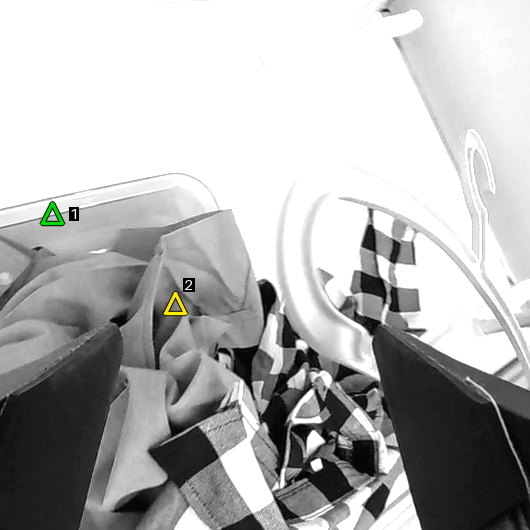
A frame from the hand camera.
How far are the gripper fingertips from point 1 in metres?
around 0.351 m

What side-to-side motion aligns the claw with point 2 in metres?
left: 0.069 m

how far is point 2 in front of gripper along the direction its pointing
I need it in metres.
around 0.147 m

